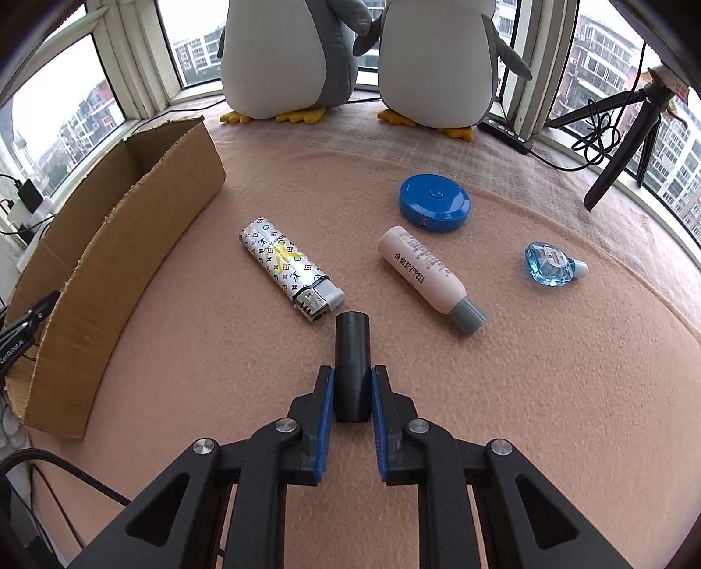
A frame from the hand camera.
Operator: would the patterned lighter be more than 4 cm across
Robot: no
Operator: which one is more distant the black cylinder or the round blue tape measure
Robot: the round blue tape measure
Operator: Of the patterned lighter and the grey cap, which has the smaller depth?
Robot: the grey cap
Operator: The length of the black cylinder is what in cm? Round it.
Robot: 5 cm
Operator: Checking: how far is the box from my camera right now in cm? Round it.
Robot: 12 cm
